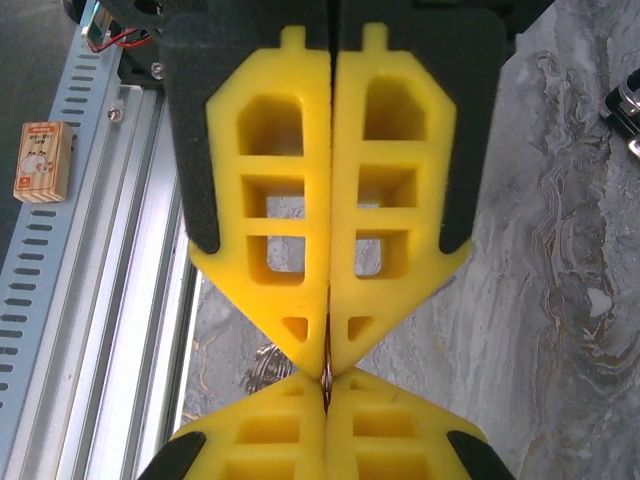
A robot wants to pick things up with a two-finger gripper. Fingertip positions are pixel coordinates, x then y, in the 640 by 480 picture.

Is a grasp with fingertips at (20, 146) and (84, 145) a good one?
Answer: Yes

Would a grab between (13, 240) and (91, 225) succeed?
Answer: No

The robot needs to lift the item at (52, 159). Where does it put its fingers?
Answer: [[15, 168], [85, 163]]

